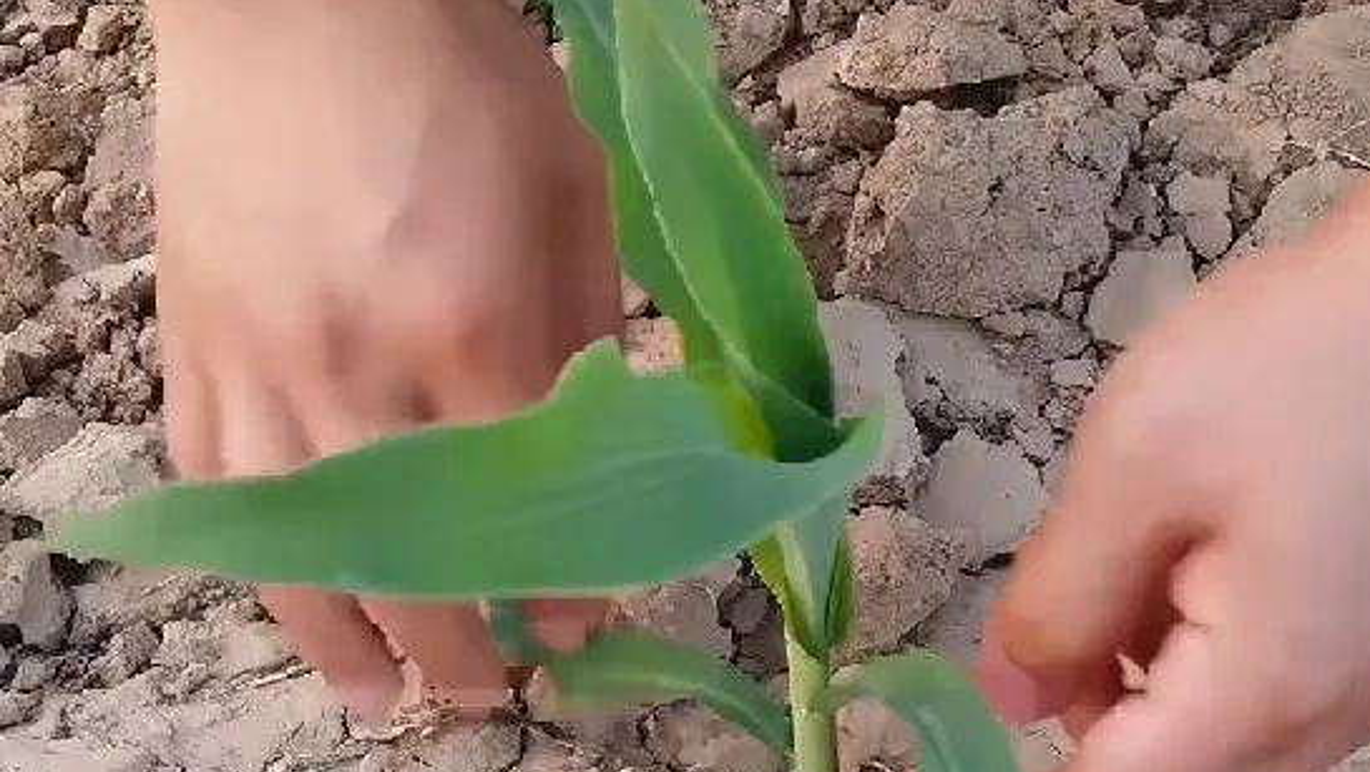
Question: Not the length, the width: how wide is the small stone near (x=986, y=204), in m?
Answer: It's about 0.052 m across.

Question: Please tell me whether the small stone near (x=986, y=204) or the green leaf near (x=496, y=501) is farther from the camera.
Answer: The small stone sits farther back.

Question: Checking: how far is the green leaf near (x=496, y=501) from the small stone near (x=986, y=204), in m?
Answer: About 0.287 m apart.

